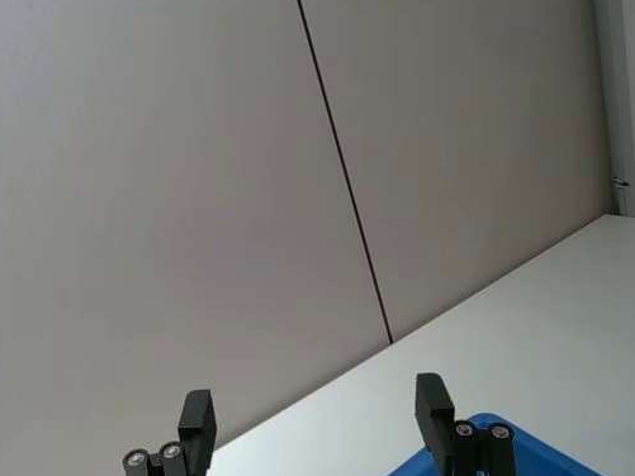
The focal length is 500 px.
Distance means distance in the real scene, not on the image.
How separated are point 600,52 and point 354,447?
2.063 feet

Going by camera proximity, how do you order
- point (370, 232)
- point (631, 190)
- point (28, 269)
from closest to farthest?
point (28, 269)
point (370, 232)
point (631, 190)

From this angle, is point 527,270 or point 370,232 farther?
point 527,270

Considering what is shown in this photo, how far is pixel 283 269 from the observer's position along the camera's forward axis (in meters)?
0.535

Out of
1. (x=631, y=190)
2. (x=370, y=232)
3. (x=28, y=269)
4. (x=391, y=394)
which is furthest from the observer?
(x=631, y=190)

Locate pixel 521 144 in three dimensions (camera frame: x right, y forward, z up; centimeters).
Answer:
(27.3, 67.6, 12.5)

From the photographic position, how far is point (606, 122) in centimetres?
74.4

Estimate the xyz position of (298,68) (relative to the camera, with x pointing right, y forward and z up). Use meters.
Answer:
(-0.019, 0.505, 0.172)

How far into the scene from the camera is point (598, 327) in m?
0.537

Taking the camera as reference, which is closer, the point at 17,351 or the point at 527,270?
the point at 17,351

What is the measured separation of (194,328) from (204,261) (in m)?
0.069

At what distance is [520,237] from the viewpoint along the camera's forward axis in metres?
0.707

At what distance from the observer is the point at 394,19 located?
548 mm

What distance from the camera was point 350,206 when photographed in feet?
1.845

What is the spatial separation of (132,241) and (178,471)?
0.337 meters

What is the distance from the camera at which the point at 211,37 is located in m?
0.457

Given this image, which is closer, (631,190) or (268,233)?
(268,233)

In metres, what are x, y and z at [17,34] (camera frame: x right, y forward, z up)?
(-0.239, 0.383, 0.162)

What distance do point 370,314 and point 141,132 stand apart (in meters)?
0.331

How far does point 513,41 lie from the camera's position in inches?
25.08

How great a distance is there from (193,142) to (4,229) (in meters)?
0.177

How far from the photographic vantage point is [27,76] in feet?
1.282

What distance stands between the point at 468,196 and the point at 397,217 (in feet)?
0.373
